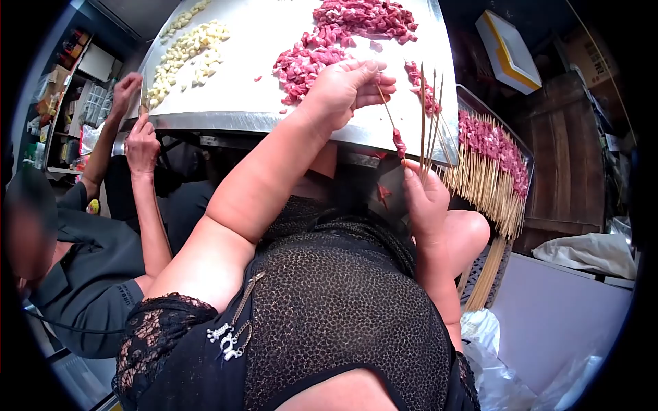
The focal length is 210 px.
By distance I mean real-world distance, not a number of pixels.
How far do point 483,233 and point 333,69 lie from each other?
1.460ft

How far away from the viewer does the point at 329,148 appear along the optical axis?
0.415 meters

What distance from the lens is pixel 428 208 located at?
0.890 ft

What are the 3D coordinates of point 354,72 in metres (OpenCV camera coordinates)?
(0.037, -0.161, 0.234)

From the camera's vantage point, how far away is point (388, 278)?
0.810ft

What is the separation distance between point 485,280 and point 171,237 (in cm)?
99.2

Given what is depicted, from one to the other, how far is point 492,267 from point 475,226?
41.9 centimetres

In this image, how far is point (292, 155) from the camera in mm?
252

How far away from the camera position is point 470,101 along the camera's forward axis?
60.1 centimetres

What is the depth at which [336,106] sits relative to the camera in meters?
0.230

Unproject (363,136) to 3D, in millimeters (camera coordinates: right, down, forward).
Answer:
(62, -103, 336)

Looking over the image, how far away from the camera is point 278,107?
0.342m

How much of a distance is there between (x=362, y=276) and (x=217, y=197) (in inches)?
8.28

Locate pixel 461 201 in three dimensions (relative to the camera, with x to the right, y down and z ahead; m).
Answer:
(0.389, 0.009, 0.515)

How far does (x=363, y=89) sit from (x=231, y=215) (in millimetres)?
247

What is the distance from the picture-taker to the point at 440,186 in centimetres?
27.5

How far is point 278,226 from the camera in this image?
39.9cm
